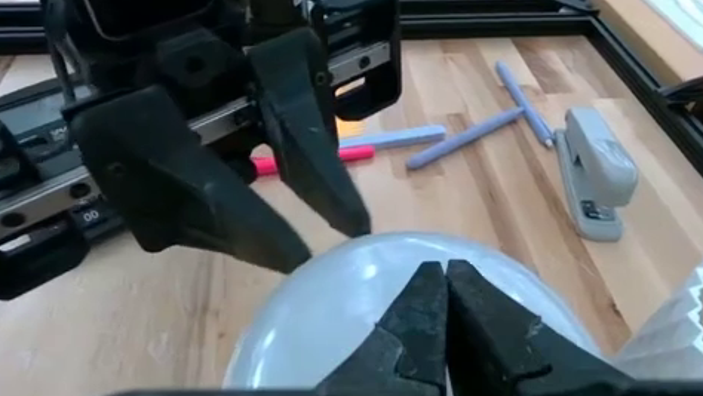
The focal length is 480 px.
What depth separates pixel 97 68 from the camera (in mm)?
152

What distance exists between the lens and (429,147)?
34.6cm

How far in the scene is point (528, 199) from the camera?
0.31 meters

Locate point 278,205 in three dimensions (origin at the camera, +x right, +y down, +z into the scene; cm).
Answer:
(-4.6, 0.5, 31.7)

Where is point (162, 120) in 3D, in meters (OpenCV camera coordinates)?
(-0.055, -0.023, 0.149)

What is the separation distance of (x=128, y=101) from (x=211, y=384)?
15.6 centimetres

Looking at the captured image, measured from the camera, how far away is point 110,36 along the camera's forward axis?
0.495 ft

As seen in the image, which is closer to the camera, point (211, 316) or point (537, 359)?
point (537, 359)

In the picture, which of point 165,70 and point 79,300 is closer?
point 165,70

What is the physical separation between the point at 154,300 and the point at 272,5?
6.98 inches

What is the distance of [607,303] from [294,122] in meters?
0.22

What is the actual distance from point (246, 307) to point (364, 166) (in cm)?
12.2

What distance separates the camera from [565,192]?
1.041ft

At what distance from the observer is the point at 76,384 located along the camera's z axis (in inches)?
9.78

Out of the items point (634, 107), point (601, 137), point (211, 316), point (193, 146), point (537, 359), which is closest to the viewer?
point (537, 359)

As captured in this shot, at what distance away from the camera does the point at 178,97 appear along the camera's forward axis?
0.16 meters

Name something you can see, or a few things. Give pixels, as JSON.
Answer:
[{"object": "dome", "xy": [356, 300]}]

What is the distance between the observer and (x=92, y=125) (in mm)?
143
